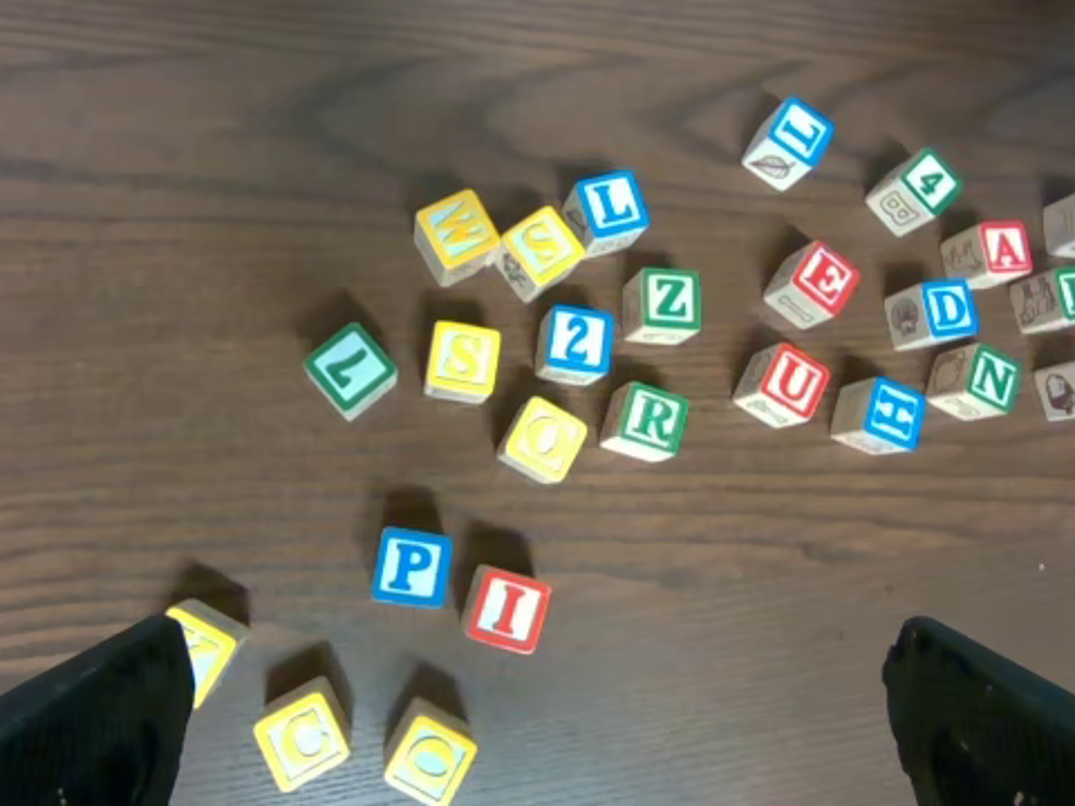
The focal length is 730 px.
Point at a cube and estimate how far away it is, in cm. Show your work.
Location: (787, 146)
Edge pixels: (762, 128), (818, 165)
Span in the image = sqrt((818 - 762)^2 + (165 - 128)^2) = 67 px
Actual span: about 3.5 cm
Distance = focal length * actual span / span in the image = 730 * 3.5 / 67 = 38.1 cm
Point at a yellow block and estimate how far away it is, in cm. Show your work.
Location: (298, 735)
Edge pixels: (263, 756), (341, 717)
Span in the image = sqrt((341 - 263)^2 + (756 - 717)^2) = 87 px
Actual span: about 3.3 cm
Distance = focal length * actual span / span in the image = 730 * 3.3 / 87 = 27.7 cm
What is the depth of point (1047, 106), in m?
0.46
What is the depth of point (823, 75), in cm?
42.7
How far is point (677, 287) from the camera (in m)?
0.35
